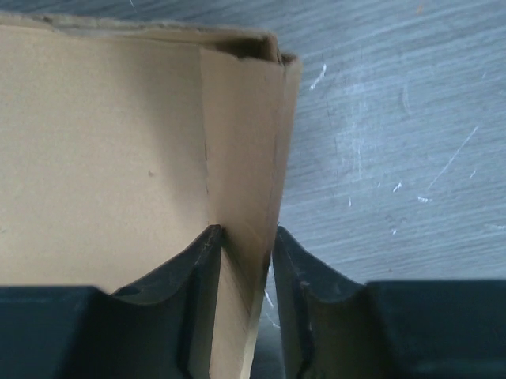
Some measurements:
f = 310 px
The forward distance from the fingertips along the approach axis to the box located at (145, 132) is 3.7 centimetres.
The lateral move that lines the hand up with the box located at (145, 132) is 4.8 centimetres left.
